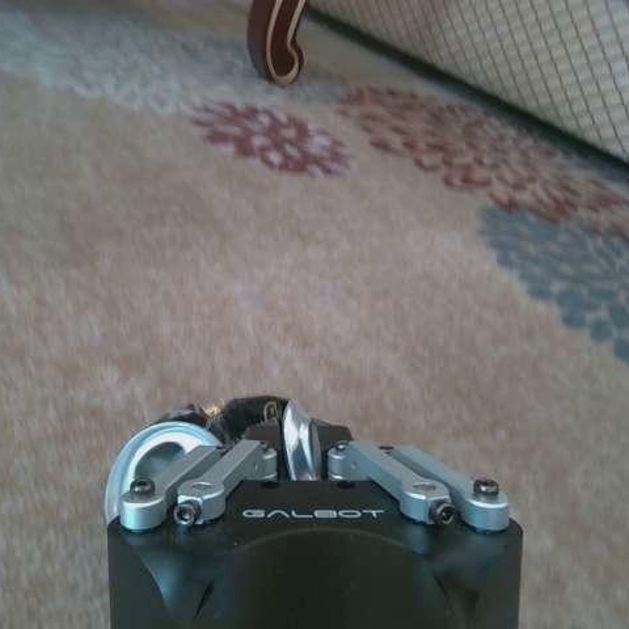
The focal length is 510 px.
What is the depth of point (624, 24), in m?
0.795
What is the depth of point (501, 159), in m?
0.793
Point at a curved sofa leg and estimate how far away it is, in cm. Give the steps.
Pixel: (278, 39)
Opposite edges: (246, 40), (296, 42)
Apparent span = sqrt((296 - 246)**2 + (42 - 40)**2) = 50 px
Actual span ~ 7.9 cm
Depth = focal length * actual span / apparent span = 510 * 7.9 / 50 = 80.6 cm
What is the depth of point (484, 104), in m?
1.077
